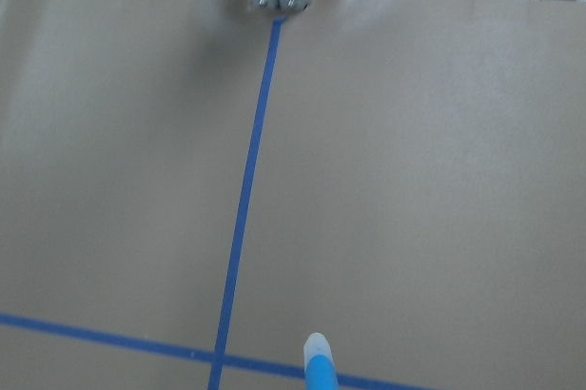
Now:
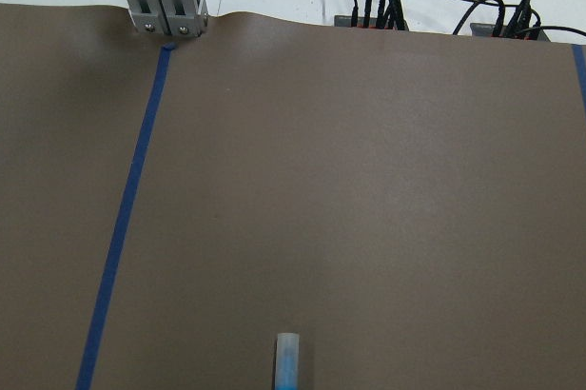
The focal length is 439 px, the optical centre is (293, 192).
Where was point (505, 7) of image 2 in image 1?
out of view
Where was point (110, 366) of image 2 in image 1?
[248, 278]
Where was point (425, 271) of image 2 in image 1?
[496, 219]
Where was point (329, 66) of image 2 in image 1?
[421, 34]
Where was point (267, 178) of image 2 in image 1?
[364, 137]
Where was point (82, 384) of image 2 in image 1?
[229, 290]
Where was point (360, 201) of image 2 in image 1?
[443, 158]
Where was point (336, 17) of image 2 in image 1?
out of view
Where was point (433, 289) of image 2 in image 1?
[502, 234]
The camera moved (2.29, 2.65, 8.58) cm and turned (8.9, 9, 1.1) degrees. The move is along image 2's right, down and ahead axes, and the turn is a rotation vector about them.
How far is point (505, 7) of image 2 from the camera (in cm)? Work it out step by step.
In image 1: out of view, so can't triangulate
Depth ≈ 55.7 cm
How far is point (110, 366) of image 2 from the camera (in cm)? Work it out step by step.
In image 1: (248, 278)
Lens distortion: small
With the camera's turn undone = (248, 278) rotated by (-8.9, -9, -1.1) degrees = (175, 357)
Shift in x = 175 − 110 = 65 px
Pixels from centre = 175 − 293 = -118 px
Depth = (focal length × move right − pixels from centre × move ahead) / shift = (439 × 2.29 − (-118) × 8.58) / 65 = (1005.31 − (-1012.44)) / 65 = 2017.75 / 65 = 31.0 cm
